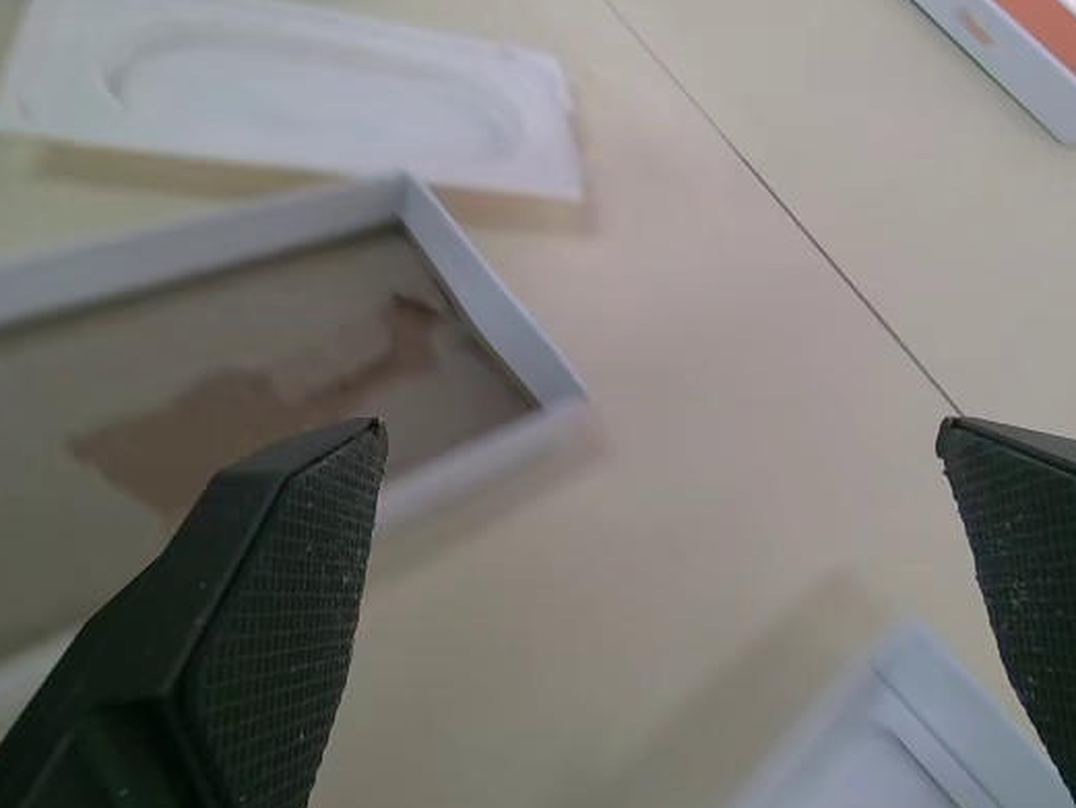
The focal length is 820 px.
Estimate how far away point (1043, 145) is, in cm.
47.7
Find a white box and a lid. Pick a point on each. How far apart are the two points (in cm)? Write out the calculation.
White box: at (1054, 65), depth ≈ 47.8 cm
Lid: at (141, 60), depth ≈ 25.6 cm
Gap in the image plane ≈ 42.4 cm
Depth gap = 47.8 - 25.6 = 22.2 cm
Distance = √(gap in the image plane² + depth gap²) = √(42.4² + 22.2²) = 47.9 cm
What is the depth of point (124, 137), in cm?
23.4
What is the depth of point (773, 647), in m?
0.22
